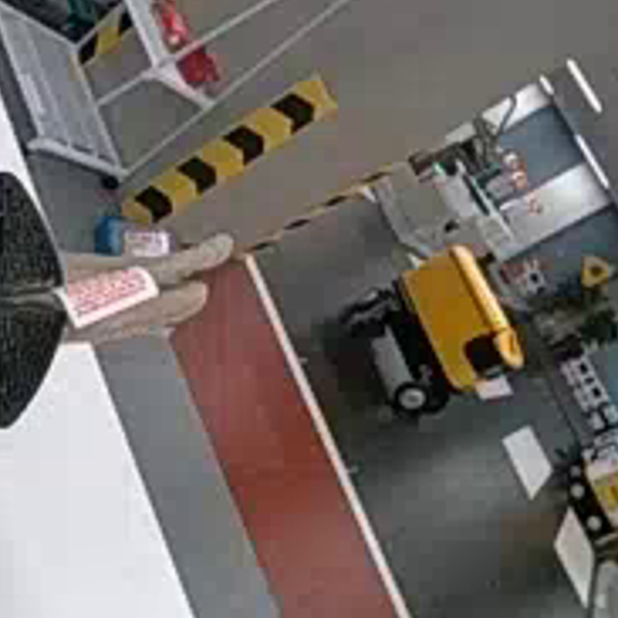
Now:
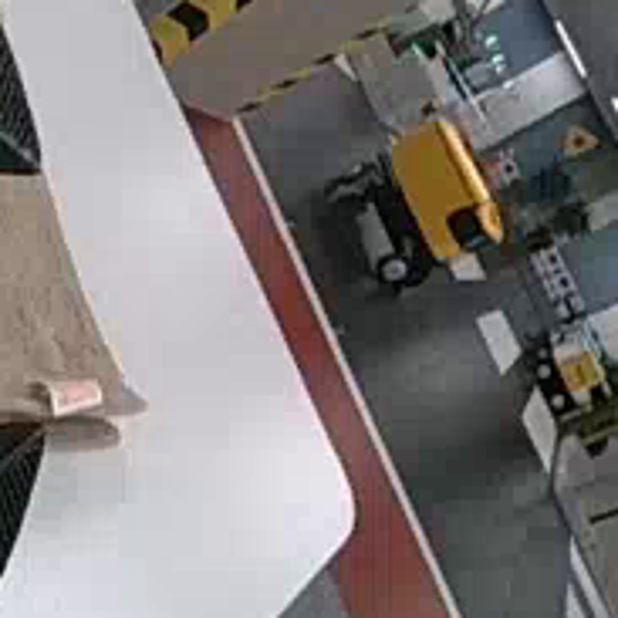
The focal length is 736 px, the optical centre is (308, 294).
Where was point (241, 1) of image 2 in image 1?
[248, 157]
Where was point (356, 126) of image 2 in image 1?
[375, 248]
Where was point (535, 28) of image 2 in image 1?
[556, 142]
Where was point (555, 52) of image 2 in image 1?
[577, 163]
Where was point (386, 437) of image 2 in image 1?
[399, 578]
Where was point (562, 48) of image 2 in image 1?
[583, 160]
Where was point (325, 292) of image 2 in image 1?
[338, 427]
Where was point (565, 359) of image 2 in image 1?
[599, 478]
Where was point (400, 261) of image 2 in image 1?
[417, 390]
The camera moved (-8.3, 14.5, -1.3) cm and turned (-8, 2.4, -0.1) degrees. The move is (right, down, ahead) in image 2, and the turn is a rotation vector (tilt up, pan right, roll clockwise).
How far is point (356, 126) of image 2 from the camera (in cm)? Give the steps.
Match in image 1: (375, 248)
Lens distortion: small
Without the rotation = (375, 248) rotated by (8, -2.4, 0.1) degrees = (345, 144)
Disparity in y = 144 - 126 = 18 px
Pixels from centre = 144 - 294 = -150 px
Depth = (focal length * move down - pixels from centre * move ahead) / disparity = (736 * 14.5 - (-150) * (-1.3)) / 18 = (10672 - 195) / 18 = 10477 / 18 = 582.1 cm
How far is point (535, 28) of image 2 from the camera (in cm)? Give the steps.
Match in image 1: (556, 142)
Lens distortion: small
Without the rotation = (556, 142) rotated by (8, -2.4, 0.1) degrees = (531, 34)
Disparity in y = 34 - 28 = 6 px, too small to triangulate
Estimated depth ~ 1267.0 cm
